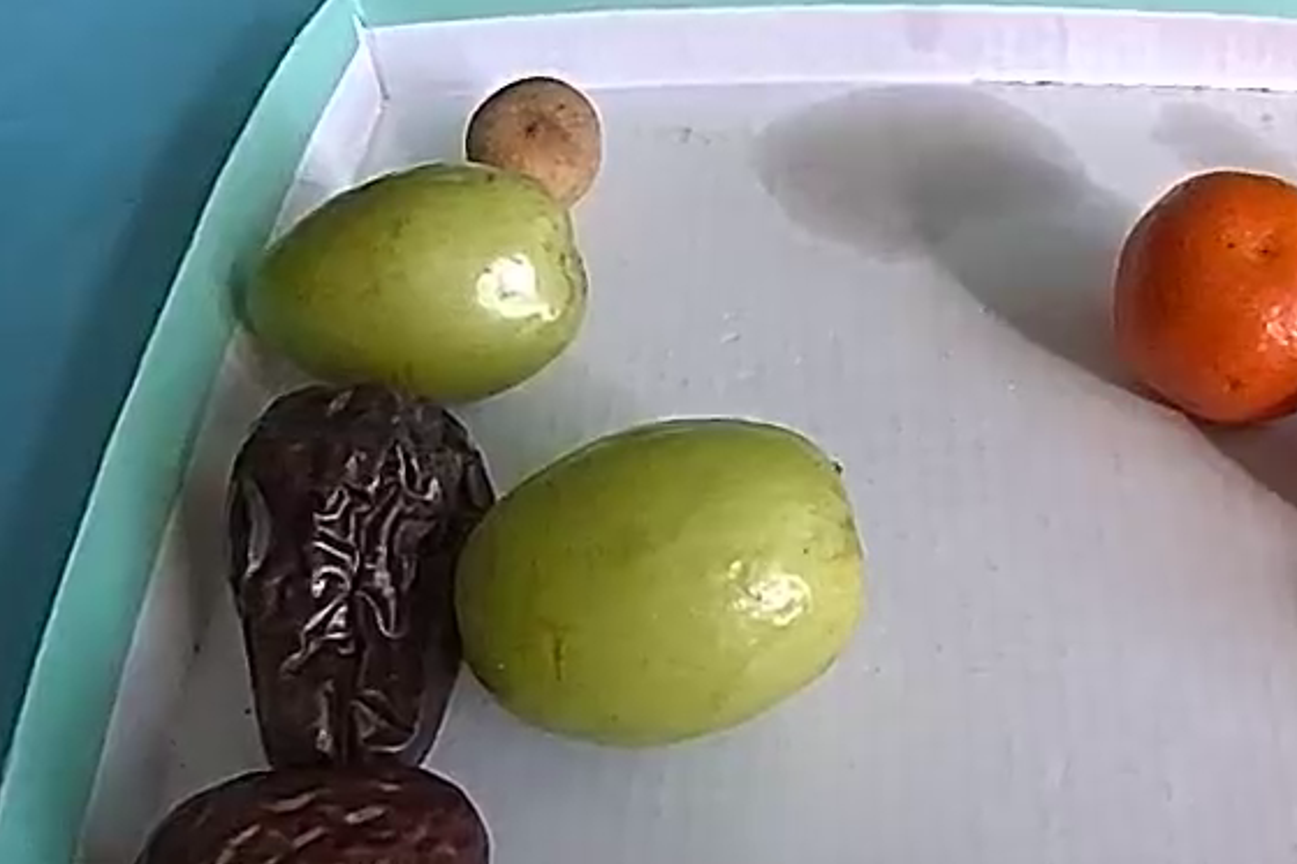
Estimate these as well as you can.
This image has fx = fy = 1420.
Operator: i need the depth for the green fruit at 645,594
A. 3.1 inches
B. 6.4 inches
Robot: B.
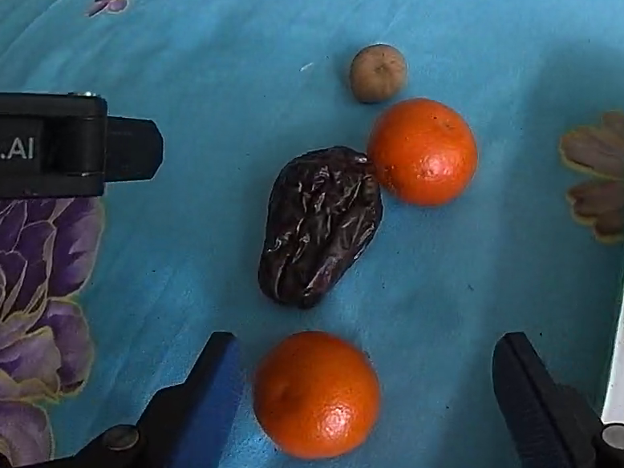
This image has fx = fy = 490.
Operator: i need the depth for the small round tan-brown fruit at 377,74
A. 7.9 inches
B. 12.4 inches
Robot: A.
